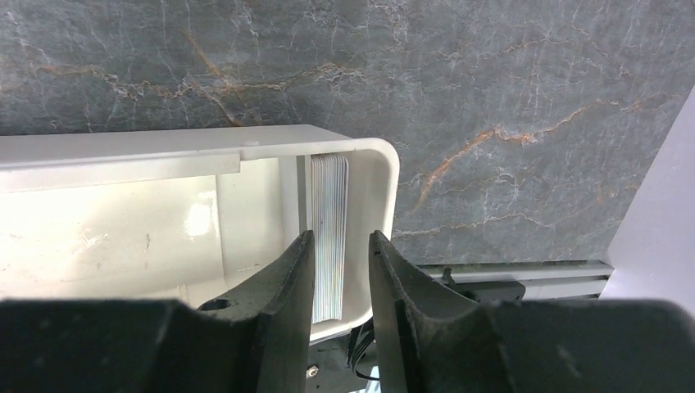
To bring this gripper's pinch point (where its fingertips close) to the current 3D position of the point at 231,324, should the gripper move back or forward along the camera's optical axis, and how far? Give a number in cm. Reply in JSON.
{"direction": "back", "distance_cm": 10.6}

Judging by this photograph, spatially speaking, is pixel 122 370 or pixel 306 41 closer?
pixel 122 370

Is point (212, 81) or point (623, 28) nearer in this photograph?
point (212, 81)

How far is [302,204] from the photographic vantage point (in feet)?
0.51

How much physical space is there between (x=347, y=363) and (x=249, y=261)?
0.436 feet

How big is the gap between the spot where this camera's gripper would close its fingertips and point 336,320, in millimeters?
52

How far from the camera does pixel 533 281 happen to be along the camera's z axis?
1.258 feet

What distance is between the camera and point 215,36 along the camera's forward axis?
0.16 metres

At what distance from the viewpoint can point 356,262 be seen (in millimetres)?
171

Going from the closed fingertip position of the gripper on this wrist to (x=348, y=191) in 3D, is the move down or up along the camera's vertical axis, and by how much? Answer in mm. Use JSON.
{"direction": "up", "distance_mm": 20}

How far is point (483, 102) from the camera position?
0.25 meters

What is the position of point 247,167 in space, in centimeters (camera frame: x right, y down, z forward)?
(-5.1, -1.6, 18.3)

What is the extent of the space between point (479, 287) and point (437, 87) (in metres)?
0.20

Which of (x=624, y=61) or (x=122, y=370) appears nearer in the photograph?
(x=122, y=370)

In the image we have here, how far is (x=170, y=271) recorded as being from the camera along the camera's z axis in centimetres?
18.4

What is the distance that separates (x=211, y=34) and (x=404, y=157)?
5.26 inches

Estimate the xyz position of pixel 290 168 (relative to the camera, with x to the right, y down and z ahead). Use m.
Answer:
(-0.026, -0.014, 0.170)

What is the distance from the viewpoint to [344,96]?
0.20 metres

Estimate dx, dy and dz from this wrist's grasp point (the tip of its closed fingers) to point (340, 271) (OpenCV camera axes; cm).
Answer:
(-0.1, 1.7, 1.5)

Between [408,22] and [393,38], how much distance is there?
1.3cm

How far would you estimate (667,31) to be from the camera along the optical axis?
32.3cm

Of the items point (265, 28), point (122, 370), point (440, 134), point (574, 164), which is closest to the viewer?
point (122, 370)

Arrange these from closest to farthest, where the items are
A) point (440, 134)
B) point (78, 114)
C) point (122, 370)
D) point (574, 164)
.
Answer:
point (122, 370) → point (78, 114) → point (440, 134) → point (574, 164)

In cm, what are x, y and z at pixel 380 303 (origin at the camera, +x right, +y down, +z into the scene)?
(1.0, 3.0, 9.9)

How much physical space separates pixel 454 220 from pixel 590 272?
0.937 feet

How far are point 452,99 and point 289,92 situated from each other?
0.11 meters

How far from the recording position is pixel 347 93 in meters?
0.20
